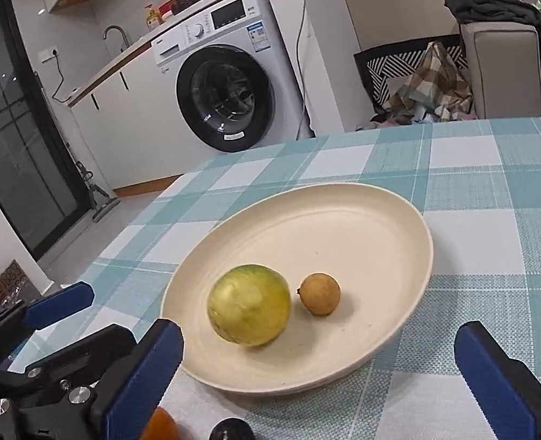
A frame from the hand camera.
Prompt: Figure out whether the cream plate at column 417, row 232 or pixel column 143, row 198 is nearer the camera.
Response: cream plate at column 417, row 232

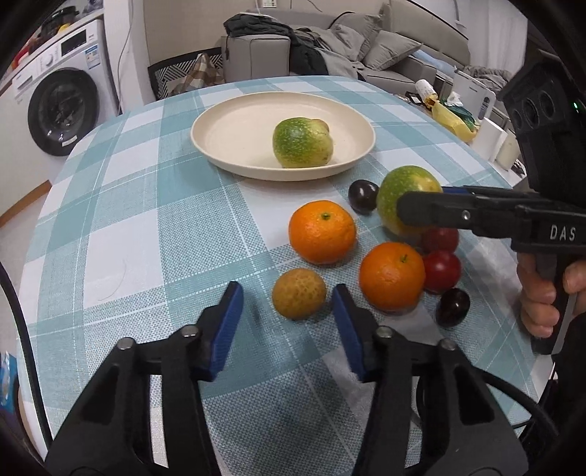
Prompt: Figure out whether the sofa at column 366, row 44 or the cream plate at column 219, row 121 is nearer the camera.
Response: cream plate

